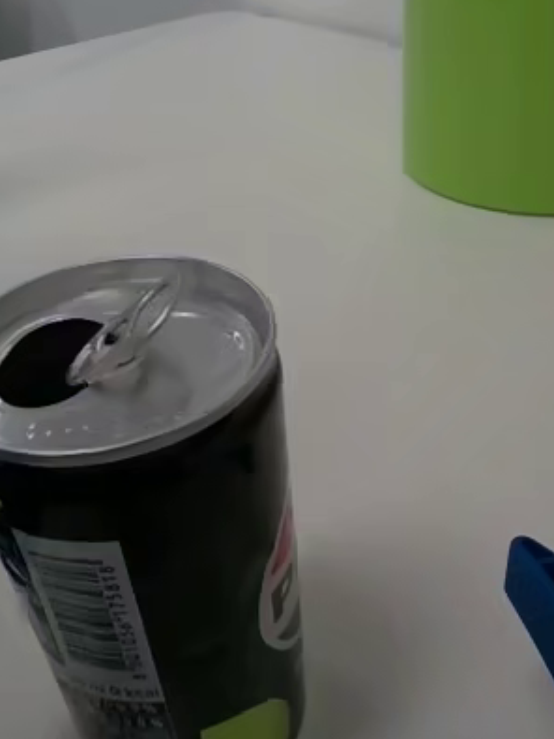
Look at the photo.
pixel (x=420, y=103) observed depth: 380 mm
viewer distance to pixel (x=167, y=491): 98 mm
pixel (x=111, y=219)/the can at (x=126, y=541) farther from lens: pixel (x=111, y=219)
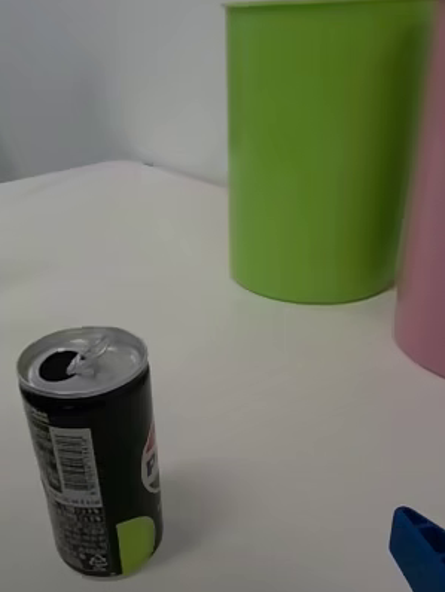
the aluminum can at (x=91, y=451) observed depth: 216 mm
viewer distance to pixel (x=134, y=457): 229 mm
pixel (x=54, y=100)/pixel (x=223, y=249) farther from lens: pixel (x=54, y=100)
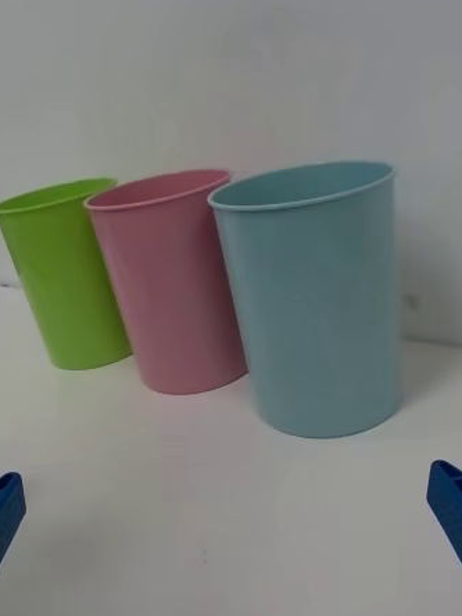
the light blue bin at (x=319, y=298) observed depth: 444 mm
viewer distance to the lime green bin at (x=65, y=276): 675 mm
pixel (x=280, y=233)/the pink bin at (x=171, y=285) farther from lens: the pink bin at (x=171, y=285)
